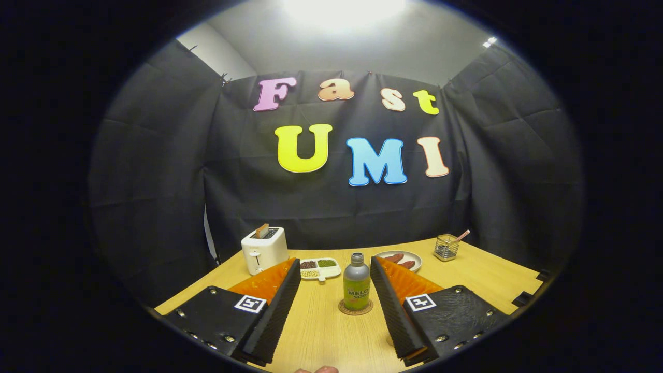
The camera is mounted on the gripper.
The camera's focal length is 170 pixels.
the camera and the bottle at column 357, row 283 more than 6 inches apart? yes
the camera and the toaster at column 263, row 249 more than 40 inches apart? no
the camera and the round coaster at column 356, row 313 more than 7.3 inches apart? yes
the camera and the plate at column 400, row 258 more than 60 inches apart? no
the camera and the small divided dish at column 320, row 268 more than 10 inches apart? yes
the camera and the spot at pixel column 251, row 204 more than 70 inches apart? no
